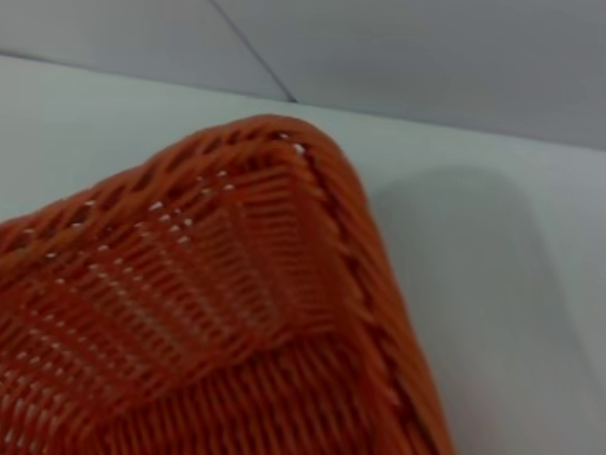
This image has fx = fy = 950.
I need the depth offset of the spot at x=44, y=436 relative to the spot at x=531, y=366, please. Report lengths in cm.
It's 6.0 centimeters deeper.
How far back from the lens is the spot at x=387, y=156, in cm?
40.4 centimeters or so.
In this image, which is closer: the spot at x=243, y=177 or the spot at x=433, y=114?
The spot at x=243, y=177 sits closer.
Tell me the distance from the camera to the spot at x=298, y=427. Report lengths in cm.
Around 35.8 centimeters.
Camera-to-spot at x=482, y=262 range, in cm?
It's about 36.1 centimeters away.
For the log: distance between the spot at x=387, y=156 and the spot at x=433, y=114, in cm?
About 2.7 centimeters, straight-line.
What is the distance between the spot at x=44, y=436 and the spot at x=531, y=366, measured point to point, in cm?
Around 20.0 centimeters, point to point.
